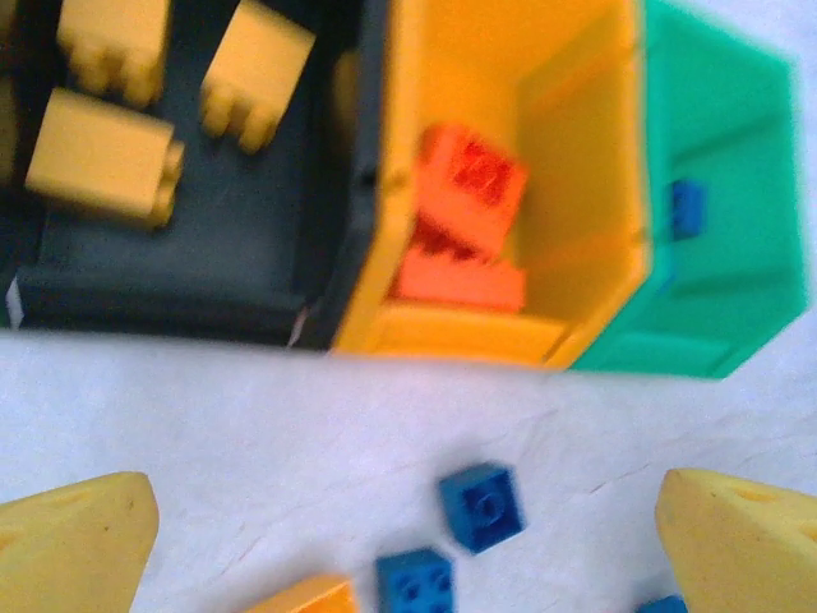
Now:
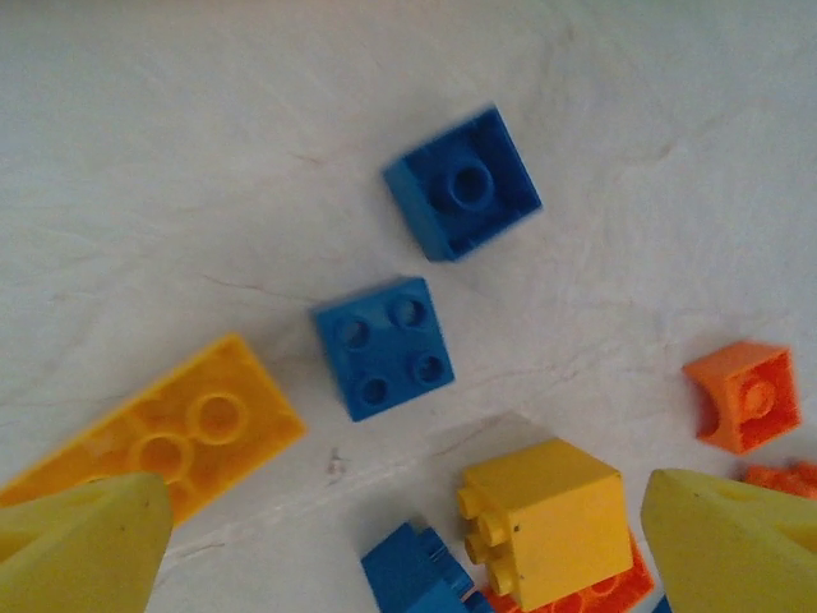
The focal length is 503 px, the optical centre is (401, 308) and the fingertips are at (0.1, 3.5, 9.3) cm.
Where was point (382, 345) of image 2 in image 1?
[424, 600]
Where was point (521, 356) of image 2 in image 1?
out of view
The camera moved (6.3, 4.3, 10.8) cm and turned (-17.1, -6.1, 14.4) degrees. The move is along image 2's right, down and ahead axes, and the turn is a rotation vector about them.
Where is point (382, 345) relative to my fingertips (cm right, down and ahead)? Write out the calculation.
Same point in image 1: (424, 600)
Lens distortion: small
Corrected for the turn = (424, 600) rotated by (17.1, 6.1, -14.4) degrees = (520, 409)
Shift in x = 520 - 382 = 138 px
Pixels from centre = 520 - 401 = 119 px
Depth = (focal length * move right - pixels from centre * move ahead) / shift = (503 * 6.3 - 119 * 10.8) / 138 = (3168.9 - 1285.2) / 138 = 1883.7 / 138 = 13.7 cm
Right of the camera = (x - centre x) * depth / focal length = (382 - 401) * 13.7 / 503 = -0.5 cm
Down from the camera = (y - centre y) * depth / focal length = (345 - 308) * 13.7 / 503 = 1.0 cm
From the fingertips = (right, down, depth) - fingertips = (-0.5, 1.0, 13.7) - (0.1, 3.5, 9.3) = (-0.6, -2.5, 4.4) cm
Is that point where the fingertips would close? no
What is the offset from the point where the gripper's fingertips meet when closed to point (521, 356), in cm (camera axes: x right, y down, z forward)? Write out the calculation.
Same point in image 1: out of view, so can't triangulate
Depth by eye ~ 17.0 cm
Right of the camera = (x - centre x) * depth / focal length = (521 - 401) * 17.0 / 503 = 4.1 cm
Down from the camera = (y - centre y) * depth / focal length = (356 - 308) * 17.0 / 503 = 1.6 cm
From the fingertips = (right, down, depth) - fingertips = (4.1, 1.6, 17.0) - (0.1, 3.5, 9.3) = (4.0, -1.9, 7.7) cm
Is that point where the fingertips would close? no
